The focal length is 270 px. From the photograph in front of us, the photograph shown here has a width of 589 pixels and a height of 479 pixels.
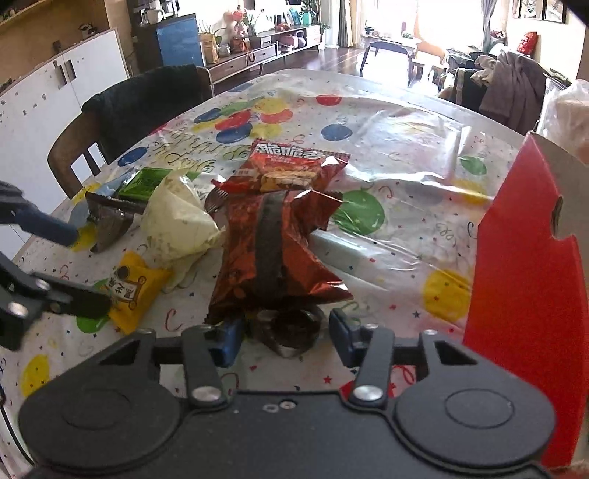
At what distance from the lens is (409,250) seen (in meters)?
0.200

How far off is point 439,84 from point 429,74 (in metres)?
0.933

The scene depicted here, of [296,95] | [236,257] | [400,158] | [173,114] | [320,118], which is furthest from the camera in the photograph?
[173,114]

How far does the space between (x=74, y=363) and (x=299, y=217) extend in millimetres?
199

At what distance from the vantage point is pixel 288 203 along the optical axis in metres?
0.147

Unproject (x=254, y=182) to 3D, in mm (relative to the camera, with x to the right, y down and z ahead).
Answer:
(-26, -51, 200)

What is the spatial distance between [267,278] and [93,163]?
598 millimetres

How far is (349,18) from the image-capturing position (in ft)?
10.670

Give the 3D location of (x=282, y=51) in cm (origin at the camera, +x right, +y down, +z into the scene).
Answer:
(-7.9, -252.4, 280.5)

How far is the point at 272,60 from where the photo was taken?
8.816ft

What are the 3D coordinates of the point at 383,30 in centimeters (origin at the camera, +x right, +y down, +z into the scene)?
(120.9, -280.5, 248.8)

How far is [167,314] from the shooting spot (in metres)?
0.176

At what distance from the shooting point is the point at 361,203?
0.764ft

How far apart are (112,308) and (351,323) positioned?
0.524ft

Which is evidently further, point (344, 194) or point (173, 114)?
point (173, 114)

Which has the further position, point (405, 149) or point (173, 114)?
point (173, 114)

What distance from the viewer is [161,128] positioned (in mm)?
354

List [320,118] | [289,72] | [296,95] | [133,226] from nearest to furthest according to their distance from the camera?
[133,226], [320,118], [296,95], [289,72]

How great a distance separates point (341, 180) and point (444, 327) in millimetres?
159

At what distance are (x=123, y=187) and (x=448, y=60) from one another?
9.554ft

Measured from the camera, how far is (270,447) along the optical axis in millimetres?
42

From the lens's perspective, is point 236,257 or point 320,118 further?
point 320,118

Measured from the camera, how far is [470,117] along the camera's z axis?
368mm
